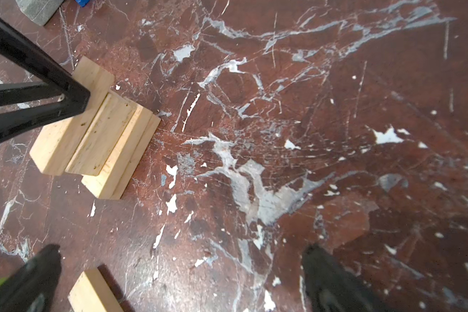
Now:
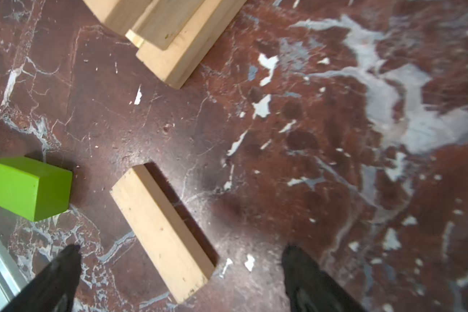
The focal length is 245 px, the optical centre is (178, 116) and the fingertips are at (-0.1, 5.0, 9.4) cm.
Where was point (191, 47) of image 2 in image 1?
[113, 171]
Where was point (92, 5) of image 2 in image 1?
[37, 163]
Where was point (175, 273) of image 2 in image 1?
out of view
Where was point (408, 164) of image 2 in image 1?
[265, 233]
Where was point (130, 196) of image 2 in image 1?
[82, 298]
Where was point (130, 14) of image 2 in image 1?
[60, 163]
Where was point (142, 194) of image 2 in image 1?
[90, 295]
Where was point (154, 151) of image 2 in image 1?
[104, 253]
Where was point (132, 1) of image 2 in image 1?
[59, 156]
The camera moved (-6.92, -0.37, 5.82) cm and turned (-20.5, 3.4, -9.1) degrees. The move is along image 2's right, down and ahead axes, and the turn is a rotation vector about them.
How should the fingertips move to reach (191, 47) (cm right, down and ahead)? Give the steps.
Match in image 1: (113, 171)
Lens distortion: small
Corrected for the turn = (113, 171) rotated by (20.5, -3.4, 9.1) degrees = (97, 70)
Parallax in x = 97 - 191 = -94 px
Pixels from centre = 97 - 178 = -81 px
Depth = (focal length * move right - pixels from centre * move ahead) / parallax = (245 * (-6.92) - (-81) * 5.82) / (-94) = (-1695.4 - (-471.42)) / (-94) = -1223.98 / (-94) = 13.0 cm
Right of the camera ~ 0.7 cm
Down from the camera ~ -3.4 cm
Offset = (right, down, depth) - fingertips = (0.7, -3.4, 13.0) - (-0.1, 5.0, 9.4) = (0.8, -8.4, 3.6) cm
Between the fingers? no
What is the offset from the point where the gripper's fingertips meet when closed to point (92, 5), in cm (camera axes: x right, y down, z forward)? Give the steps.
Match in image 1: (37, 163)
Lens distortion: small
Corrected for the turn = (37, 163) rotated by (20.5, -3.4, 9.1) degrees = (16, 49)
Parallax in x = 16 - 92 = -76 px
Pixels from centre = 16 - 178 = -162 px
Depth = (focal length * move right - pixels from centre * move ahead) / parallax = (245 * (-6.92) - (-162) * 5.82) / (-76) = (-1695.4 - (-942.84)) / (-76) = -752.56 / (-76) = 9.9 cm
Right of the camera ~ -3.5 cm
Down from the camera ~ -4.2 cm
Offset = (right, down, depth) - fingertips = (-3.5, -4.2, 9.9) - (-0.1, 5.0, 9.4) = (-3.4, -9.2, 0.5) cm
Between the fingers? no
